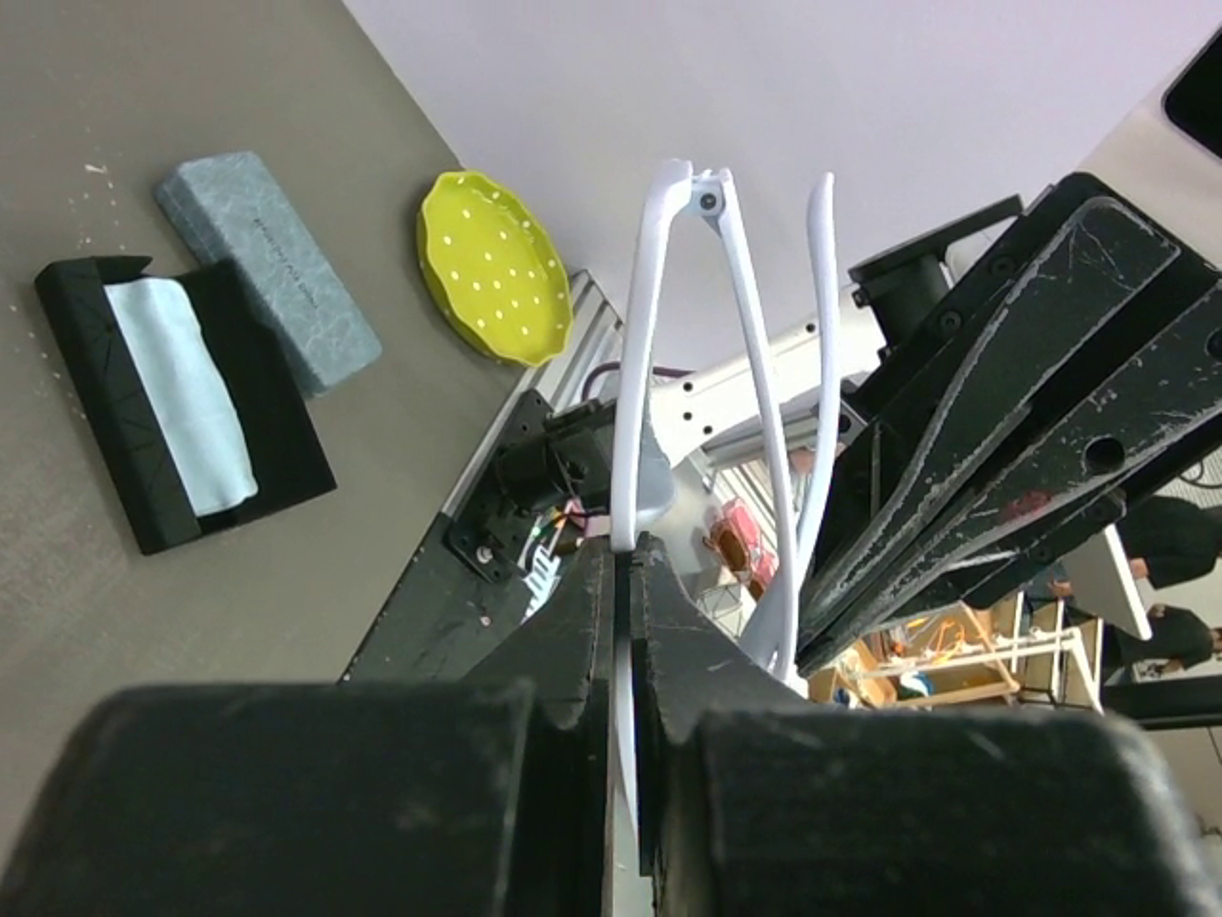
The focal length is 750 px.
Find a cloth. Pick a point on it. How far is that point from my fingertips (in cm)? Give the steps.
Where the fingertips would meet: pixel (625, 556), depth ~ 14.9 cm
Cloth: pixel (184, 386), depth ~ 43.9 cm
Ahead = object depth - fingertip depth = 43.9 - 14.9 = 29.0 cm
Right of the fingertips ~ -26.0 cm
Down from the fingertips ~ -6.2 cm
Total distance = sqrt(ahead**2 + right**2 + down**2) = sqrt(29.0**2 + (-26.0)**2 + (-6.2)**2) = 39.4 cm
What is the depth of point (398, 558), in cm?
54.3
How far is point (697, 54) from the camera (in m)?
0.67
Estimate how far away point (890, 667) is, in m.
3.28
